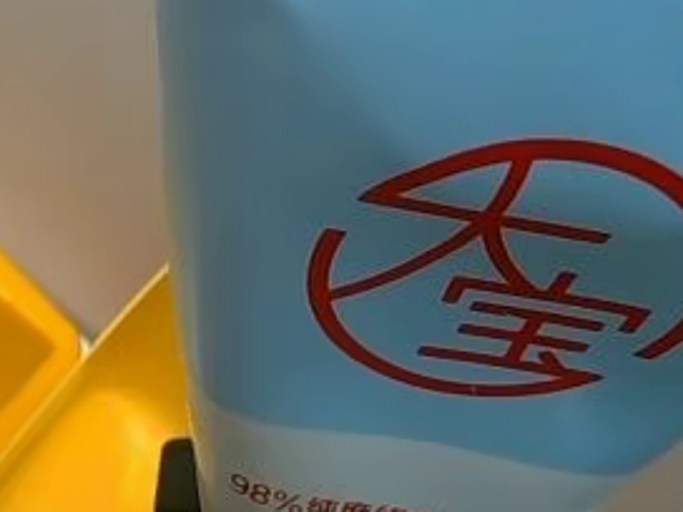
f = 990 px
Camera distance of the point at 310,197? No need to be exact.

8cm

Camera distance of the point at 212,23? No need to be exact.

7cm

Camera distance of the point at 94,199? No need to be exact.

38cm

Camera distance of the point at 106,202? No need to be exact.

37cm

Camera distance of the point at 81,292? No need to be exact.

41cm

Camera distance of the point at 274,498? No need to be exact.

12cm

